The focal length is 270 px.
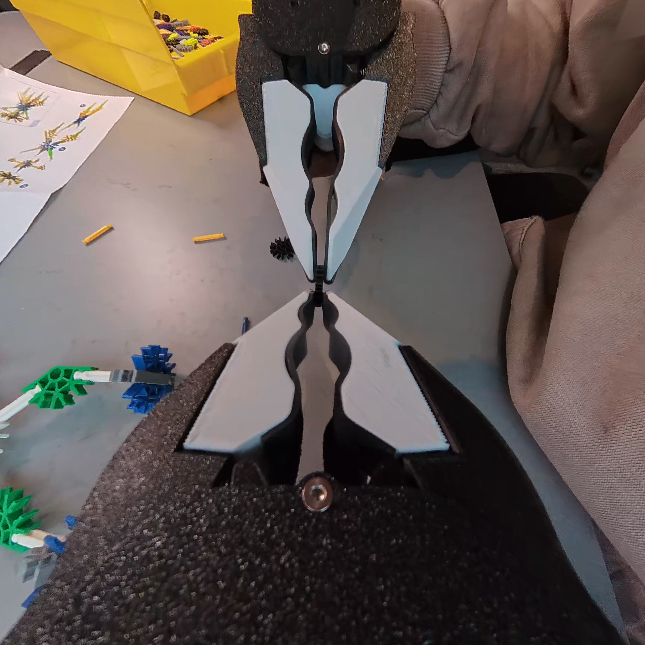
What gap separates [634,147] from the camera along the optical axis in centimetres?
15.0

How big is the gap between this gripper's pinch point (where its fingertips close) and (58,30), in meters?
0.492

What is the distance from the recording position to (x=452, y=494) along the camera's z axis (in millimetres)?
56

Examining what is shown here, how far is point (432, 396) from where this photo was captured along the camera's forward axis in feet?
0.254

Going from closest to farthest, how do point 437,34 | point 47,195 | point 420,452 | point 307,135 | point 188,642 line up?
point 188,642
point 420,452
point 307,135
point 437,34
point 47,195

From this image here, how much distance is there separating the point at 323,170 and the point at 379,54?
0.082 meters

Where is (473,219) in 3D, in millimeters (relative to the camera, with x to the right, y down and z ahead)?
(136, -93, 245)

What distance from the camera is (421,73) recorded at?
0.204m

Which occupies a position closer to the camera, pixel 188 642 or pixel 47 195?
pixel 188 642

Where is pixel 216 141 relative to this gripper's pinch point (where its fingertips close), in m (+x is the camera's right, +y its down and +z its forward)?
(-0.117, -0.184, 0.145)

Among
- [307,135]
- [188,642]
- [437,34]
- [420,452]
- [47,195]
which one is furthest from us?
[47,195]

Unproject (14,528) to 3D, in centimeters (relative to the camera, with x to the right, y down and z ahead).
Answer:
(-14.3, 9.6, 12.6)

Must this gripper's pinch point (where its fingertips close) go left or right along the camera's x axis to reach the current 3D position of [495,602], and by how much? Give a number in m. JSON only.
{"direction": "right", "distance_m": 0.025}

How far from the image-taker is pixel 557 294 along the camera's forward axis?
16.8 centimetres

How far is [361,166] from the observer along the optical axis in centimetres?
13.9

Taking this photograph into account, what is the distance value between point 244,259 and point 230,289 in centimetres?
3.0

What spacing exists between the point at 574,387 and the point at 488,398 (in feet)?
0.140

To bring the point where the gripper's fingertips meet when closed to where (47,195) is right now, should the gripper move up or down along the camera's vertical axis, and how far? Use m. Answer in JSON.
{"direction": "up", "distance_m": 0.103}

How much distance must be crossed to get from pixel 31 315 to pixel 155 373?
4.98 inches

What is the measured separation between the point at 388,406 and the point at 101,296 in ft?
0.747

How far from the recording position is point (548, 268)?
0.201 m

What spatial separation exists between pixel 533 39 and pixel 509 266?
0.605 ft

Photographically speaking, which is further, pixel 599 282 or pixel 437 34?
pixel 437 34

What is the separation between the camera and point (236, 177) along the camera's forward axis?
0.884ft

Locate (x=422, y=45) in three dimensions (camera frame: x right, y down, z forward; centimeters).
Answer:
(7.1, -19.8, 19.4)

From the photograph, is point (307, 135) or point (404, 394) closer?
point (404, 394)

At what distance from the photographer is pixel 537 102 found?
0.244m
